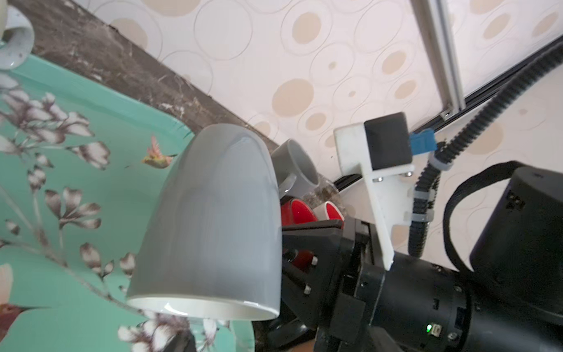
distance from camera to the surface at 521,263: 5.6 inches
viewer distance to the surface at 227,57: 21.2 inches
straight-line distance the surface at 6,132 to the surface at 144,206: 4.7 inches
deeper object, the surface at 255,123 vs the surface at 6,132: the surface at 255,123
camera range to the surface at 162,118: 14.3 inches
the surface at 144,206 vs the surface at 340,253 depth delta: 4.2 inches
